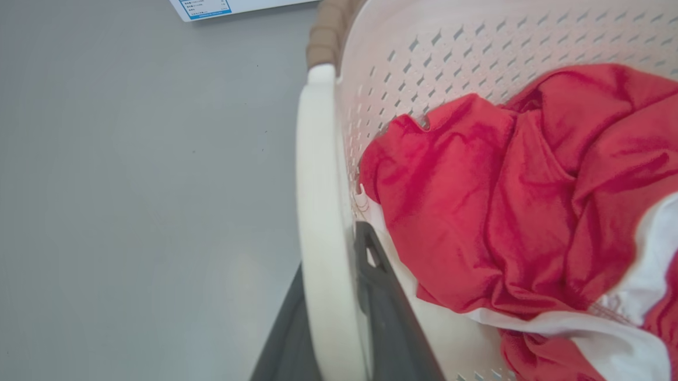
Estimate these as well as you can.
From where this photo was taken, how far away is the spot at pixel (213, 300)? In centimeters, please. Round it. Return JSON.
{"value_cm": 21}
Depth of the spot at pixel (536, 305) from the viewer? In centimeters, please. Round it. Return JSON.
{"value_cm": 16}
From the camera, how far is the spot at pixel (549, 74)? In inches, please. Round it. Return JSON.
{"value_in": 7}
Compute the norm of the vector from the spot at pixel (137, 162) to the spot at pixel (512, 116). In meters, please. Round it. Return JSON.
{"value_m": 0.28}
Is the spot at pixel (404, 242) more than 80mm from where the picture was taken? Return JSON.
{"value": true}
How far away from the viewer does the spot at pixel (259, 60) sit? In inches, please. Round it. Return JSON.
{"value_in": 10}
